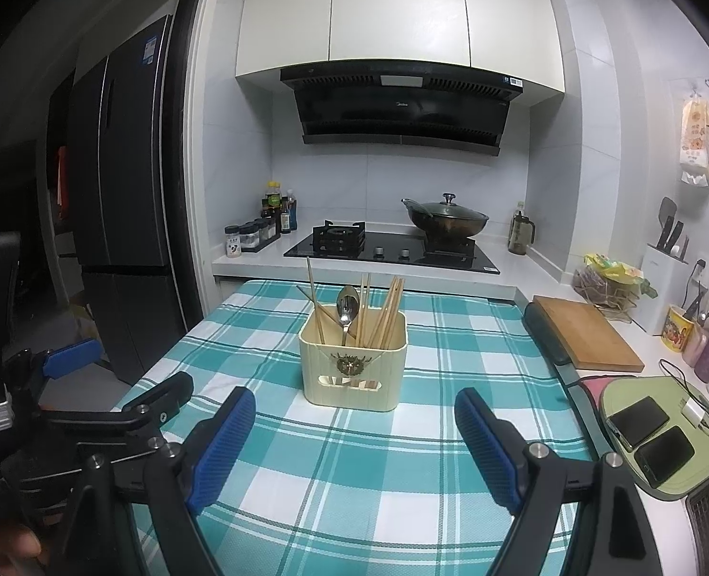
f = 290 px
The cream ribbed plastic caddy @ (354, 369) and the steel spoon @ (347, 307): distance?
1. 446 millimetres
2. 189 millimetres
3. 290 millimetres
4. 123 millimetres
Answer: 4. 123 millimetres
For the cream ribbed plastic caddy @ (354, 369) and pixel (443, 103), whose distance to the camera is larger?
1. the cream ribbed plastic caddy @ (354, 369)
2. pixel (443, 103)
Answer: 2. pixel (443, 103)
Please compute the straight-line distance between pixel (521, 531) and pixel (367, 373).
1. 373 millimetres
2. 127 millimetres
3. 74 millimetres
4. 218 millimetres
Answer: 1. 373 millimetres
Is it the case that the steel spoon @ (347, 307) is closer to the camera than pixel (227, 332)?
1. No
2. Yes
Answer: 2. Yes
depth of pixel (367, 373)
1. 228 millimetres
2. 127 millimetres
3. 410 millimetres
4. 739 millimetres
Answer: 3. 410 millimetres
